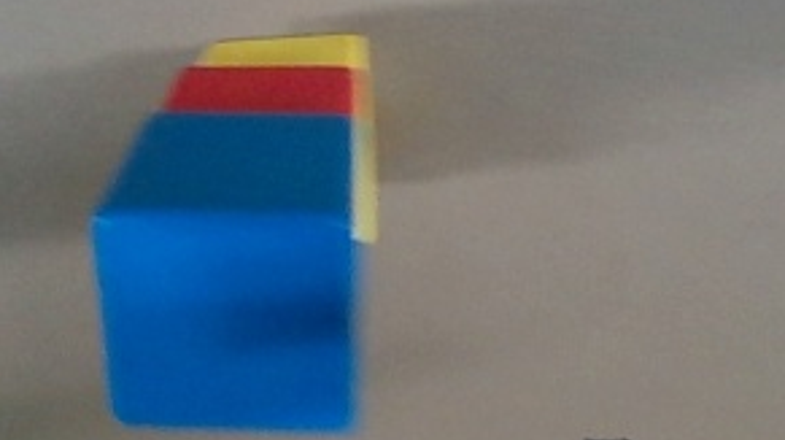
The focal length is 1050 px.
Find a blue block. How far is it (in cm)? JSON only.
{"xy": [225, 249], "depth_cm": 19.1}
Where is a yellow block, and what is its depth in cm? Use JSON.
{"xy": [287, 49], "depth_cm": 32.3}
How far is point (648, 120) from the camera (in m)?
0.34
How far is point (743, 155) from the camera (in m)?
0.34
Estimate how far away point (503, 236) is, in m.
0.36
